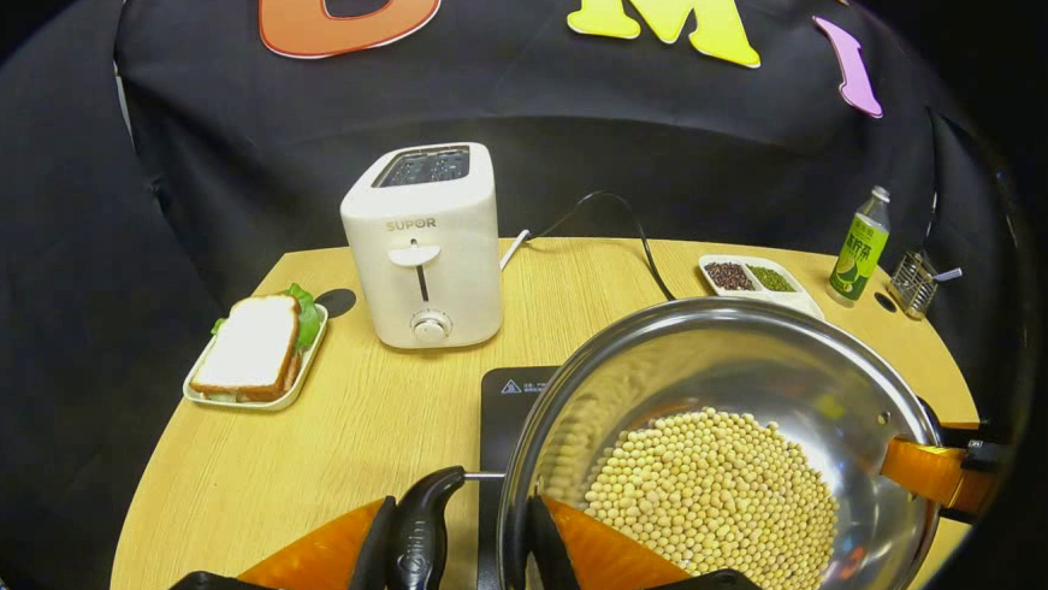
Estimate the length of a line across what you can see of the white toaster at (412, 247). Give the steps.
Physical size ≈ 10.9 cm
Opposite edges: (353, 252), (497, 241)
Apparent size = sqrt((497 - 353)^2 + (252 - 241)^2) = 144 px
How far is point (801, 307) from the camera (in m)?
0.349
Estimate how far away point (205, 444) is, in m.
0.274
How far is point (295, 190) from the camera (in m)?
0.499
